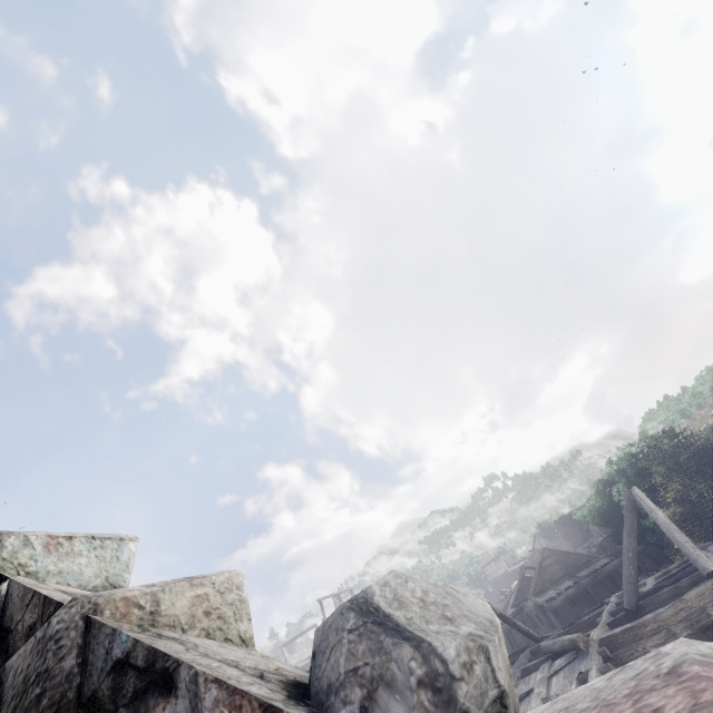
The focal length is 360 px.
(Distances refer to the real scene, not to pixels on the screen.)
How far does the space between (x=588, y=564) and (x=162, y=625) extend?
47207 mm

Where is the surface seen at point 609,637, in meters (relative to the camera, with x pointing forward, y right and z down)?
(11.73, 8.34, 9.25)

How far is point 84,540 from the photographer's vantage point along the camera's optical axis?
2475 millimetres

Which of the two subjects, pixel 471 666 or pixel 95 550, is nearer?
pixel 471 666

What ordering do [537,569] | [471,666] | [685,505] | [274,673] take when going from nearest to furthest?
1. [471,666]
2. [274,673]
3. [685,505]
4. [537,569]

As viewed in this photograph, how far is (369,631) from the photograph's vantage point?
0.87 meters

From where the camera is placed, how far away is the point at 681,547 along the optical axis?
1202cm

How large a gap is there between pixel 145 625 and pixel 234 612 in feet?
1.43

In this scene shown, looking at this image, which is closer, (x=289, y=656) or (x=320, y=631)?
(x=320, y=631)

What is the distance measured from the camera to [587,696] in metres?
0.96

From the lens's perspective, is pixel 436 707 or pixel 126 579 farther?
pixel 126 579

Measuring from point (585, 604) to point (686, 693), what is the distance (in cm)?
4567

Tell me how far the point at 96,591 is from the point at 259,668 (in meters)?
1.94

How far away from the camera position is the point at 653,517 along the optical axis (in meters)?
13.8

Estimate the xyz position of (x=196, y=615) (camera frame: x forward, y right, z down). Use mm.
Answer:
(1618, -726, 1176)

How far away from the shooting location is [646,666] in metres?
0.93

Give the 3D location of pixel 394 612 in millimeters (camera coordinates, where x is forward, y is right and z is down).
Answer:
(963, 104, 691)

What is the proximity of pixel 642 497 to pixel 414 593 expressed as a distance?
1890 centimetres

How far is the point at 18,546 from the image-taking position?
2.19 metres

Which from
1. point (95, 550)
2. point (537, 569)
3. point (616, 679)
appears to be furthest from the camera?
point (537, 569)

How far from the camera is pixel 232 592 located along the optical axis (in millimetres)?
1819

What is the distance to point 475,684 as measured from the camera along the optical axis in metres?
0.80

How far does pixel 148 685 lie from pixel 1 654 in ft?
4.13
